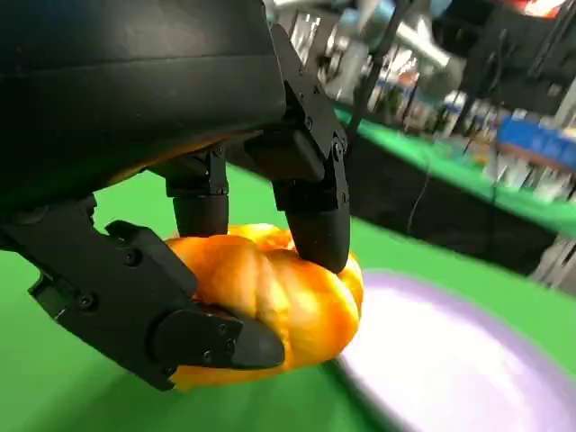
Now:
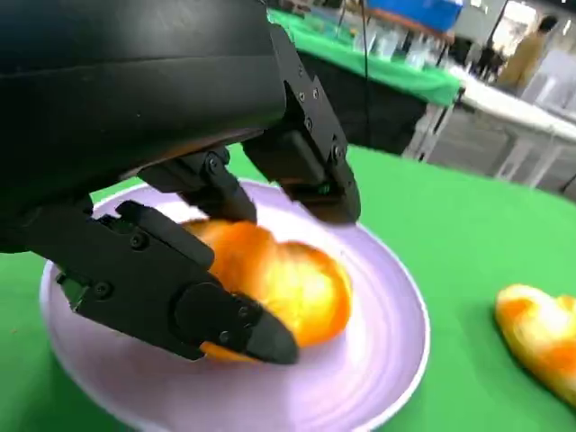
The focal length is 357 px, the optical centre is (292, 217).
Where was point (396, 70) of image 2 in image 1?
[524, 200]
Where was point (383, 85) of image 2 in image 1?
[510, 212]
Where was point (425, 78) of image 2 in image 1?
[554, 211]
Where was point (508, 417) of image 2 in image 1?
out of view
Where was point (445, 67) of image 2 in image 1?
[575, 200]
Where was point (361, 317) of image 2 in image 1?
[534, 419]
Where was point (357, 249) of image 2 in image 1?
[521, 360]
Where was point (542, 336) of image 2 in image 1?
out of view
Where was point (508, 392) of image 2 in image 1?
out of view
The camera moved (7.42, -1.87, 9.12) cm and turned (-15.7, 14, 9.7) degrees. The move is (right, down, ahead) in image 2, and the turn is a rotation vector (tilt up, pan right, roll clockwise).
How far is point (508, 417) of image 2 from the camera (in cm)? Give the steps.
Same point in image 1: out of view, so can't triangulate
Depth by eye ≈ 18.5 cm
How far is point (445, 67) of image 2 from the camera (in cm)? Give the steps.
Same point in image 1: (575, 200)
Lens distortion: small
Without the rotation = (575, 200) rotated by (15.7, -14, -9.7) degrees = (453, 70)
Parallax in x = 453 - 445 = 8 px, too small to triangulate
Depth by eye ≈ 111.1 cm
